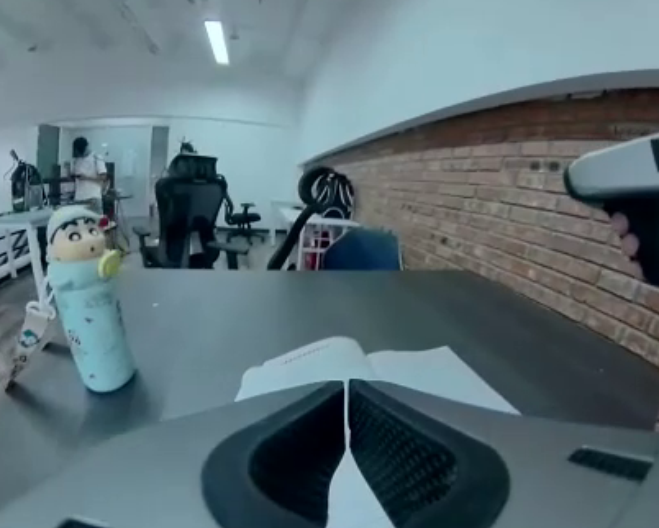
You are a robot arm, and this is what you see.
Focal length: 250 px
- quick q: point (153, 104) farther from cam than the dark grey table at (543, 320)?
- yes
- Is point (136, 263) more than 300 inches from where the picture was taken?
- no
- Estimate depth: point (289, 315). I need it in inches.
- approx. 20.7 inches
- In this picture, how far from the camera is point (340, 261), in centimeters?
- approx. 140.7 centimeters
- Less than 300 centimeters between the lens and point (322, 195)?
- yes
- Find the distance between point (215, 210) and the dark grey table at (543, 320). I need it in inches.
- approx. 78.8 inches
